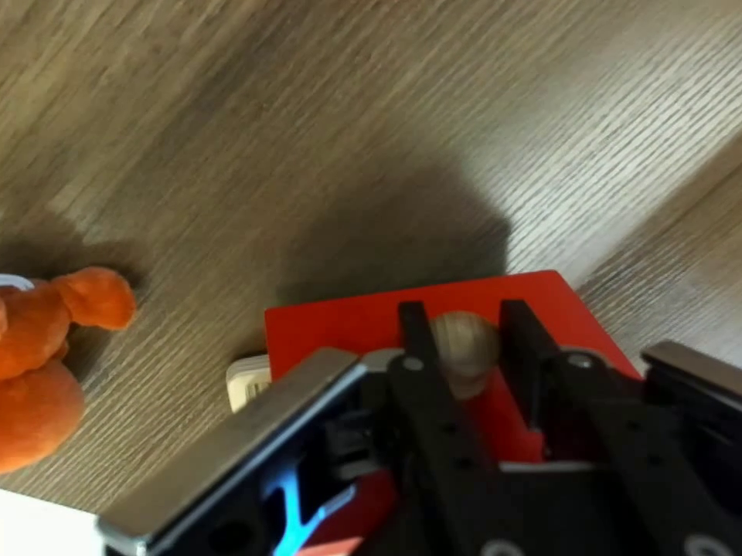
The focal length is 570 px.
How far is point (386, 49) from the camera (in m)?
0.177
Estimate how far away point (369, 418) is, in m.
0.119
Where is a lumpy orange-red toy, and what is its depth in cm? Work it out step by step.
Pixel: (5, 392)
Edges: (18, 286), (29, 463)
Size in the image = √((29 − 18)² + (463 − 286)²) = 177 px
Actual size ≈ 5.7 cm
Depth = focal length × actual size / size in the image = 570 × 5.7 / 177 = 18.4 cm
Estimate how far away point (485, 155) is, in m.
0.206
